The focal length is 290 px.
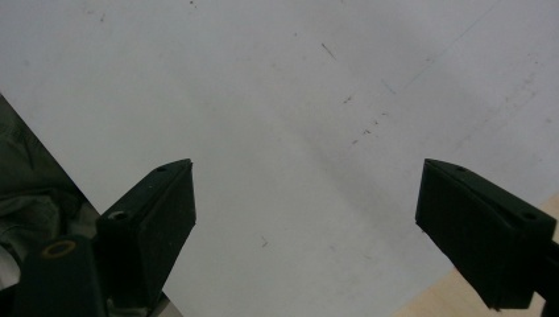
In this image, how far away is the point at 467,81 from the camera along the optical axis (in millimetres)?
200

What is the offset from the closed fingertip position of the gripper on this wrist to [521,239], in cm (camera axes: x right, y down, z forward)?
(4.3, 1.1, -5.2)

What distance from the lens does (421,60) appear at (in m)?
0.20

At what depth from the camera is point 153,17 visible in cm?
23.9

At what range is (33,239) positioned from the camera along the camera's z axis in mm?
385

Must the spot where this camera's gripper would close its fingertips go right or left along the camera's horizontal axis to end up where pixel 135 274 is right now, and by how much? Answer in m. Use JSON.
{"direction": "left", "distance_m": 0.043}

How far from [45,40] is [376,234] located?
33.2cm

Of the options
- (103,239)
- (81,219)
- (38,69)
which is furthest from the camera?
(81,219)

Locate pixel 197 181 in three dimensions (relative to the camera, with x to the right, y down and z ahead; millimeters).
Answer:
(-68, 20, 239)

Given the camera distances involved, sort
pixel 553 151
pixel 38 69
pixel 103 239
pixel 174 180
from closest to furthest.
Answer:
1. pixel 103 239
2. pixel 174 180
3. pixel 553 151
4. pixel 38 69

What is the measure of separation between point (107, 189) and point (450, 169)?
0.27 meters

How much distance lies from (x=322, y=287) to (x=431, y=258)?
8.5cm

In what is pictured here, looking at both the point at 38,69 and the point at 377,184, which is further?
the point at 38,69

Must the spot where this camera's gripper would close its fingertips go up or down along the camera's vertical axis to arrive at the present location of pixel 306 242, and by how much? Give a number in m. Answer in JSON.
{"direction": "down", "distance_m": 0.060}

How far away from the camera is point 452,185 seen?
8.0cm

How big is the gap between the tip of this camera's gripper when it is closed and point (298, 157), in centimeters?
11.1

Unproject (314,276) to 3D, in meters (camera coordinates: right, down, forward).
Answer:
(0.028, 0.093, 0.226)

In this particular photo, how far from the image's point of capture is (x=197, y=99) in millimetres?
235

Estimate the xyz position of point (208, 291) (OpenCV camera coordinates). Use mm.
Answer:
(-59, 113, 242)

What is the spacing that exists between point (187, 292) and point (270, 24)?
23.2 cm

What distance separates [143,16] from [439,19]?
233 millimetres

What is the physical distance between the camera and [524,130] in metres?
0.20

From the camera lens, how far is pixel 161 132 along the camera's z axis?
242 millimetres

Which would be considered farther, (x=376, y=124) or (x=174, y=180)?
(x=376, y=124)

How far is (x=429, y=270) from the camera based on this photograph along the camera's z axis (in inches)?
8.30

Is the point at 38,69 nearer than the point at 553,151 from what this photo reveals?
No
